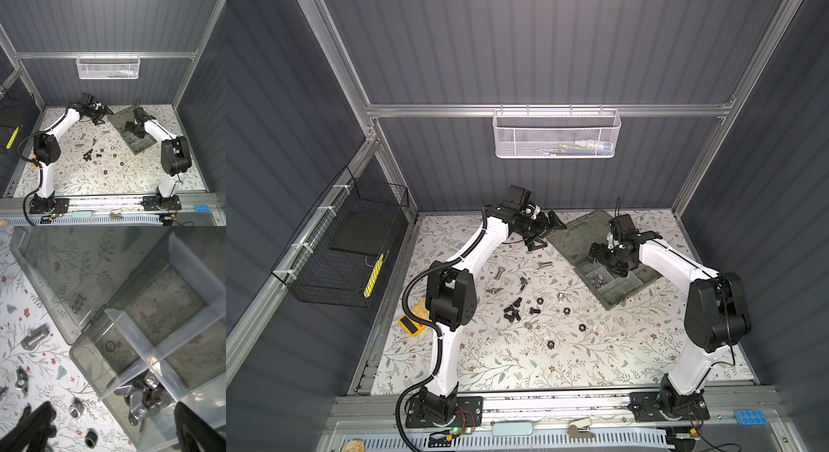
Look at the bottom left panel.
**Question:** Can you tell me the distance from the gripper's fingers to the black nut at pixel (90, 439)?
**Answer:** The fingertips are 17.5 centimeters from the black nut at pixel (90, 439).

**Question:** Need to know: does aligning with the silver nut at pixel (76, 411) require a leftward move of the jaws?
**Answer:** Yes

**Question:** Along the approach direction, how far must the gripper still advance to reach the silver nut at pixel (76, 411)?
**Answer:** Approximately 8.5 centimeters.

